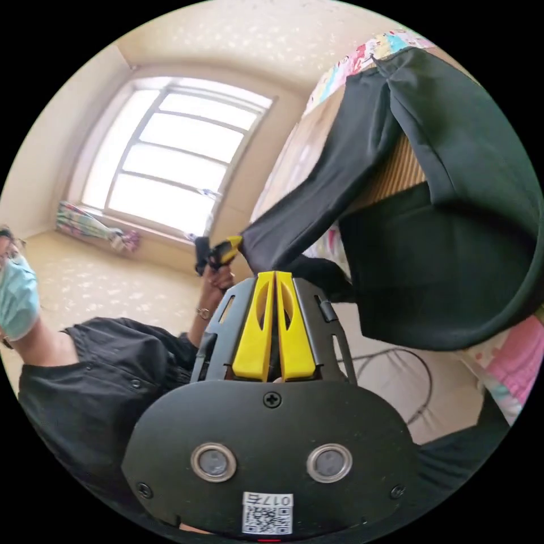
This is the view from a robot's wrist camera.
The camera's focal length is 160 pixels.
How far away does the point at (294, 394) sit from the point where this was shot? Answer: about 45 millimetres
